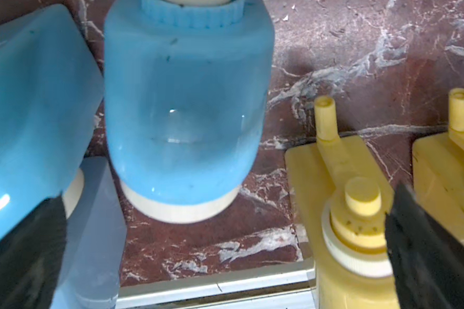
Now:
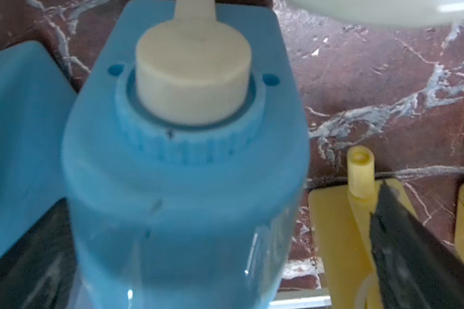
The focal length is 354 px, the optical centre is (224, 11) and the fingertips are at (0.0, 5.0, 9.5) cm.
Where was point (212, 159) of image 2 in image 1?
[209, 27]
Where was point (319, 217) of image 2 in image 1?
[294, 167]
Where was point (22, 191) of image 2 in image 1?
[53, 103]
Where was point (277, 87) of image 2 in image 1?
[252, 6]
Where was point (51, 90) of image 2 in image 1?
[73, 42]
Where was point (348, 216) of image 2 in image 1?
[317, 160]
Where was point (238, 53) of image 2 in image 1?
out of view
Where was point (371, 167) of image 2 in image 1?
[333, 110]
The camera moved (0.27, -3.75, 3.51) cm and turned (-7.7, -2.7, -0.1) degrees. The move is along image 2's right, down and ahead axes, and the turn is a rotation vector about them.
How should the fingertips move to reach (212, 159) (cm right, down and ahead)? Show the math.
In image 1: (209, 27)
Lens distortion: small
With the camera's turn undone = (209, 27) rotated by (7.7, 2.7, 0.1) degrees = (226, -21)
Disparity in y = -21 − 159 = -180 px
Pixels from centre = -21 − 11 = -32 px
Depth = (focal length × move down − pixels from centre × move ahead) / disparity = (354 × (-3.75) − (-32) × 3.51) / (-180) = (-1327.5 − (-112.32)) / (-180) = -1215.18 / (-180) = 6.8 cm
Right of the camera = (x − centre x) × depth / focal length = (212 − 224) × 6.8 / 354 = -0.2 cm
Down from the camera = (y − centre y) × depth / focal length = (159 − 11) × 6.8 / 354 = 2.8 cm
Offset = (right, down, depth) − fingertips = (-0.2, 2.8, 6.8) − (0.0, 5.0, 9.5) = (-0.2, -2.2, -2.7) cm
Between the fingers? no
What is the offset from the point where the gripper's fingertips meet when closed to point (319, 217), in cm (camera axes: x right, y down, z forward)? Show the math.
In image 1: (294, 167)
Lens distortion: small
With the camera's turn undone = (294, 167) rotated by (7.7, 2.7, 0.1) degrees = (307, 114)
Disparity in y = 114 − 217 = -103 px
Pixels from centre = 114 − 11 = 103 px
Depth = (focal length × move down − pixels from centre × move ahead) / disparity = (354 × (-3.75) − 103 × 3.51) / (-103) = (-1327.5 − 361.53) / (-103) = -1689.03 / (-103) = 16.4 cm
Right of the camera ≈ 4.4 cm
Down from the camera ≈ 9.0 cm
Offset = (right, down, depth) − fingertips = (4.4, 9.0, 16.4) − (0.0, 5.0, 9.5) = (4.4, 4.0, 6.9) cm
Between the fingers? no
